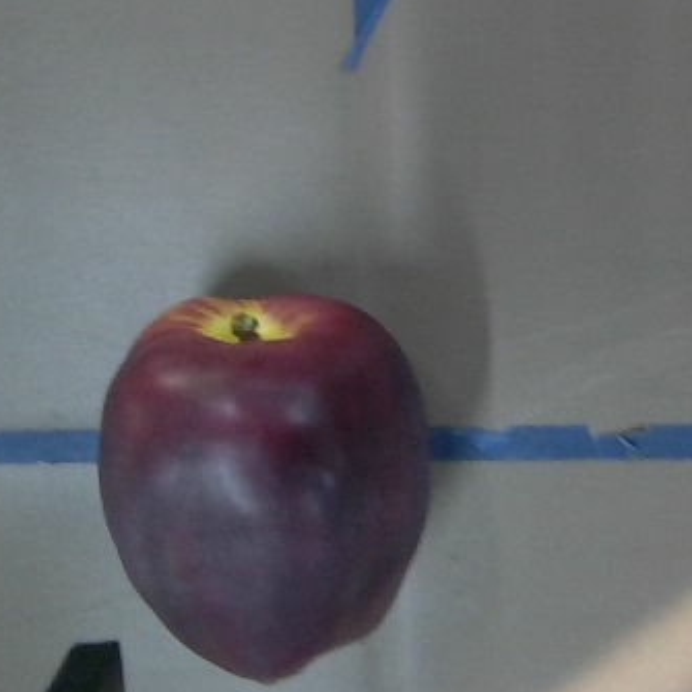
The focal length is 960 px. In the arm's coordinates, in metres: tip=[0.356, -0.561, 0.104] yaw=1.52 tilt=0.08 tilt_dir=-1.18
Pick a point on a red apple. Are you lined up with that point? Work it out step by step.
Red apple: at (267, 461)
Where the gripper would land: (409, 523)
Offset right in the picture: about -0.029 m
Offset up in the picture: about 0.022 m
Picture right, in the arm's axes = (cos(yaw), sin(yaw)) = (cos(1.52), sin(1.52)) = (0.051, 0.999)
Picture up, in the arm's axes = (-sin(yaw), cos(yaw)) = (-0.999, 0.051)
Move = offset right * picture right + offset up * picture up = -0.029 * (0.051, 0.999) + 0.022 * (-0.999, 0.051) = (-0.023, -0.028) m
Target = tip + move = (0.356, -0.561) + (-0.023, -0.028) = (0.333, -0.589) m
Distance to move = sqrt((-0.023)^2 + (-0.028)^2) = 0.036 m
Lined up (within 0.02 m)? 0.036 >= 0.02, so no
